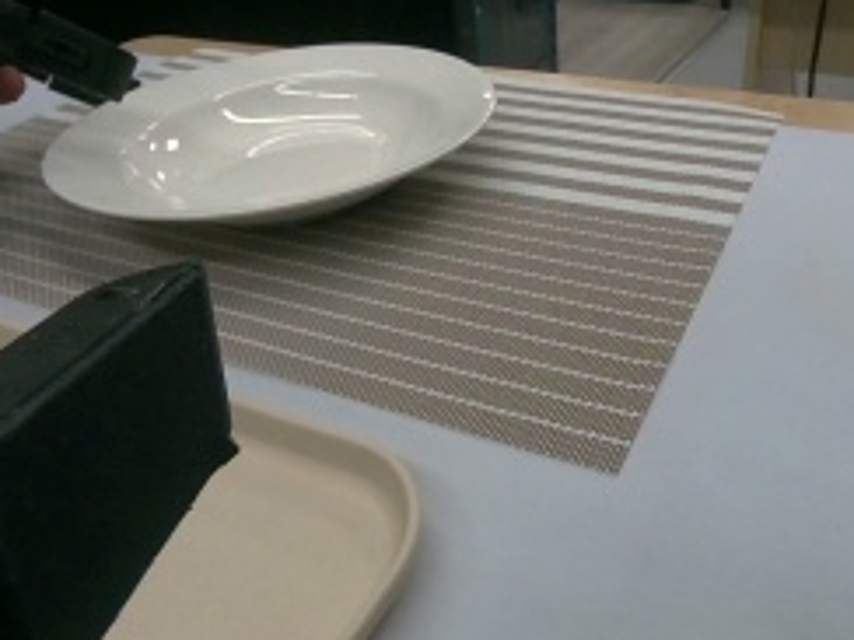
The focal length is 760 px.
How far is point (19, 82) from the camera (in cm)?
38.0
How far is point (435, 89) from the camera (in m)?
0.412
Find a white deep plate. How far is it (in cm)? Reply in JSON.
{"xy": [271, 134], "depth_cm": 42.5}
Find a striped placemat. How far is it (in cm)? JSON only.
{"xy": [477, 306], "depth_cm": 29.4}
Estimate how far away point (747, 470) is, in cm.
22.0
